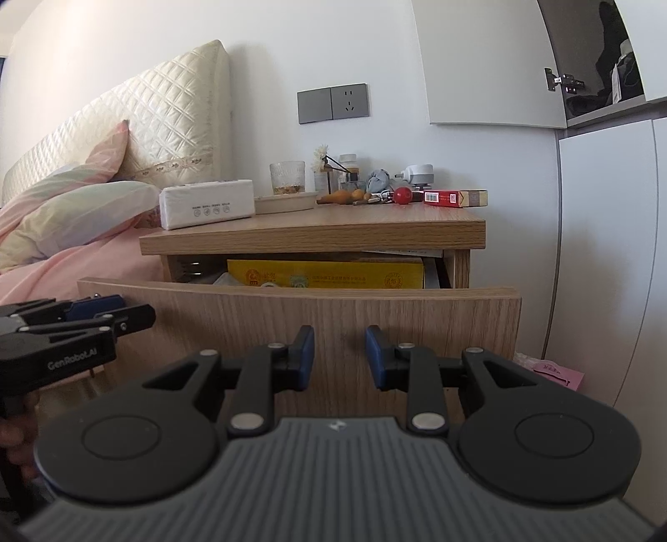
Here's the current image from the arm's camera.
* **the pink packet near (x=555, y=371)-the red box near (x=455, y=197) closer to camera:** The red box
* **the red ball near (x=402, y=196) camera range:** 48.5 centimeters
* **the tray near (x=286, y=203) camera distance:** 50.6 centimeters
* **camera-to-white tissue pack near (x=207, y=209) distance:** 40.6 centimeters
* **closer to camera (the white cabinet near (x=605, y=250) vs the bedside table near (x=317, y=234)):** The bedside table
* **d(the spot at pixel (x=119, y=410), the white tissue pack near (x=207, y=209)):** 39.7 centimeters
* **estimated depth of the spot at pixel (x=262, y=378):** 7.8 centimeters
